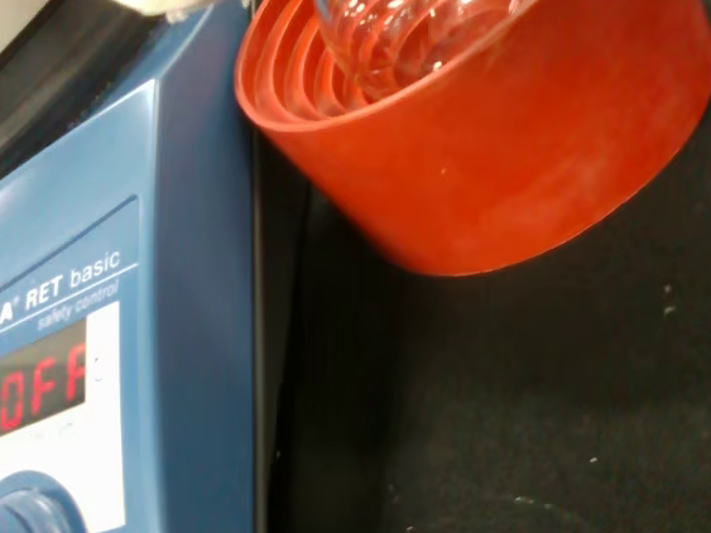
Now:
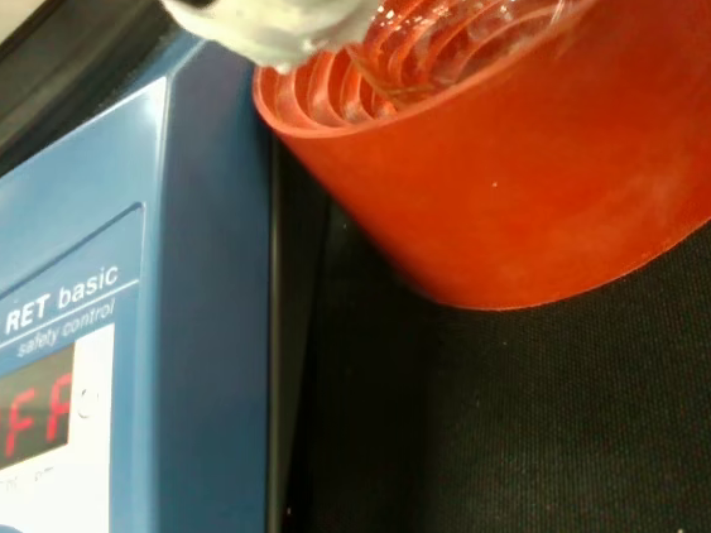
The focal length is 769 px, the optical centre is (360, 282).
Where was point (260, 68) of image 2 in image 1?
[240, 63]
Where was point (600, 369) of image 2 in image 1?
[538, 327]
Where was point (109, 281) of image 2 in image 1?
[112, 264]
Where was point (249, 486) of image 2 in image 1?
[240, 434]
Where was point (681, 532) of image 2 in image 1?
[594, 460]
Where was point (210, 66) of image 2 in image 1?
[196, 61]
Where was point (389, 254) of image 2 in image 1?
[361, 229]
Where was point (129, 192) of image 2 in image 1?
[125, 185]
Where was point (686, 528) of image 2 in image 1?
[598, 457]
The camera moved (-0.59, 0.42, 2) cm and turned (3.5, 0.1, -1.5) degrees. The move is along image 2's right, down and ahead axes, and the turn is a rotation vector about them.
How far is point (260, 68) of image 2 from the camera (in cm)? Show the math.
Match in image 1: (240, 63)
Lens distortion: small
Without the rotation = (240, 63) rotated by (-3.5, -0.1, 1.5) degrees = (246, 110)
Disparity in y = 110 - 68 = 42 px
Pixels from centre = 110 - 282 = -172 px
Depth = (focal length * move down - pixels from centre * move ahead) / disparity = (769 * 0.42 - (-172) * 2) / 42 = (322.98 - (-344)) / 42 = 666.98 / 42 = 15.9 cm
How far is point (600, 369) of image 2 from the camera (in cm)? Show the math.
Match in image 1: (538, 327)
Lens distortion: small
Without the rotation = (538, 327) rotated by (-3.5, -0.1, 1.5) degrees = (536, 379)
Disparity in x = 536 - 600 = -64 px
Pixels from centre = 536 - 360 = 176 px
Depth = (focal length * move right - pixels from centre * move ahead) / disparity = (769 * (-0.59) - 176 * 2) / (-64) = (-453.71 - 352) / (-64) = -805.71 / (-64) = 12.6 cm
